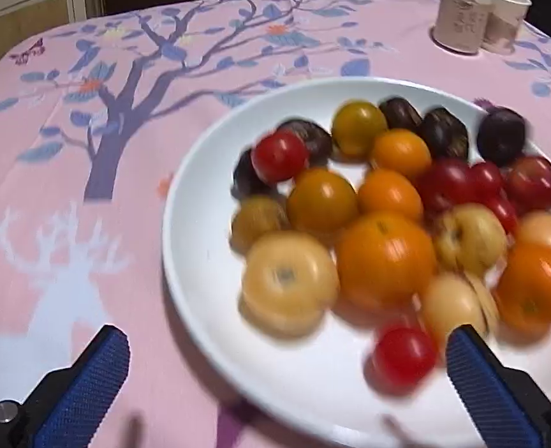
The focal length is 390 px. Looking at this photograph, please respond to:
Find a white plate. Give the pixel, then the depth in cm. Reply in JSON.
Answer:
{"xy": [215, 157], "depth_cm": 23.7}

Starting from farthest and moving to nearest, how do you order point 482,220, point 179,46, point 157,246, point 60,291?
point 179,46, point 157,246, point 60,291, point 482,220

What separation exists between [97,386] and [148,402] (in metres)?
0.084

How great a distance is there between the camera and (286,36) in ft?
1.391

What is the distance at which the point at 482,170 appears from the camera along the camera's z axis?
0.212 m

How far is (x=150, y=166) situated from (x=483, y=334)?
0.237 metres

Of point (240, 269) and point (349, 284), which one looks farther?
point (240, 269)

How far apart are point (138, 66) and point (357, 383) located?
14.14 inches

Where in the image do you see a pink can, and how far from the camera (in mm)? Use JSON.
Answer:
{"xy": [463, 14], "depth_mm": 382}

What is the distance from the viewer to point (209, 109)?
314 mm

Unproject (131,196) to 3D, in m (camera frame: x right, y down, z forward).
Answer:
(-0.098, -0.019, 0.254)

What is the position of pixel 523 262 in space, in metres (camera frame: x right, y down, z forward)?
(0.119, 0.019, 0.160)

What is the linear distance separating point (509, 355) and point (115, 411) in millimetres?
197

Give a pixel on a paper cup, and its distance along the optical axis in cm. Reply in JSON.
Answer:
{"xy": [504, 16], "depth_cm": 38.8}

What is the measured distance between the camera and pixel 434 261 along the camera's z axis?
0.176 meters

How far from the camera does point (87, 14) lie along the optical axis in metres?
1.018

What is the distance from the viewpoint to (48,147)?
0.292 metres

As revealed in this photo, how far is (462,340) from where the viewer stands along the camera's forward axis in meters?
0.099

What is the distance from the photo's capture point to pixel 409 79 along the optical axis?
365 millimetres

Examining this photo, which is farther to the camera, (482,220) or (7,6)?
(7,6)
